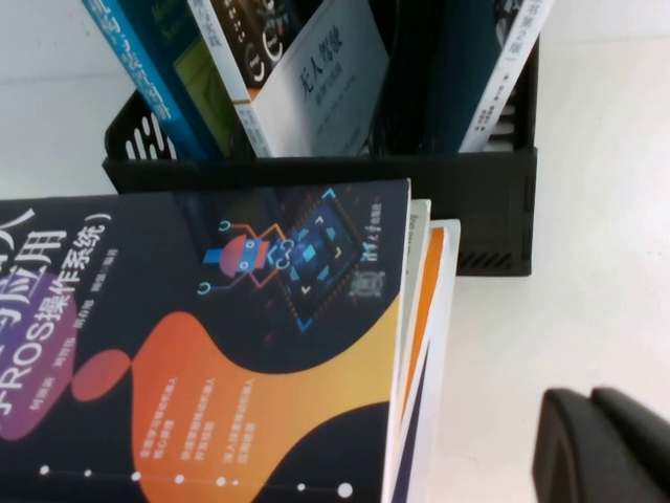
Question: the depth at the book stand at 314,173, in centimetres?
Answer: Roughly 34.8 centimetres.

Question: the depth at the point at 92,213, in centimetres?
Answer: Roughly 33.7 centimetres.

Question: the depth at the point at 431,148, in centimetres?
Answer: Roughly 42.5 centimetres.

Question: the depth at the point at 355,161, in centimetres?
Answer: Roughly 33.7 centimetres.

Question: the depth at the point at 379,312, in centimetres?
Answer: Roughly 25.7 centimetres.

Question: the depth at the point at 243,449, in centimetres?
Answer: Roughly 22.8 centimetres.

